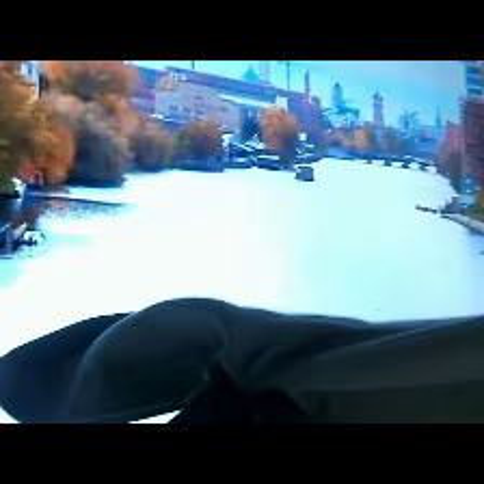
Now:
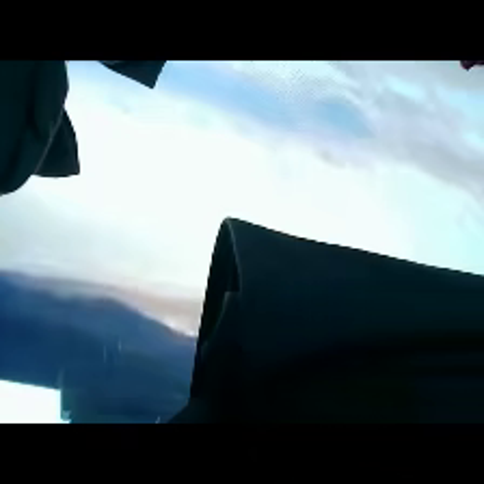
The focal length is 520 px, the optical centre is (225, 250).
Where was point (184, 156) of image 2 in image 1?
out of view
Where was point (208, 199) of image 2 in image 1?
out of view
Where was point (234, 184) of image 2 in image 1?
out of view
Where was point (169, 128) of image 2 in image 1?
out of view
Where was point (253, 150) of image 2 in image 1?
out of view
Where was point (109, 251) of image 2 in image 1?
out of view
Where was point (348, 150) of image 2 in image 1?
out of view
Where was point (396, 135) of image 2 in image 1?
out of view
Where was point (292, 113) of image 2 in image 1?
out of view
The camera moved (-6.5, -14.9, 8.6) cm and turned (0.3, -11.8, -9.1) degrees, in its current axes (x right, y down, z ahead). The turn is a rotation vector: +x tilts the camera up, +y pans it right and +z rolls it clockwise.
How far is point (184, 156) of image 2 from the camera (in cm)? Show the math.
In image 1: out of view, so can't triangulate
Depth ≈ 26.9 cm
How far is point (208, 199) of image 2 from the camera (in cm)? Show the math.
In image 1: out of view, so can't triangulate
Depth ≈ 27.1 cm
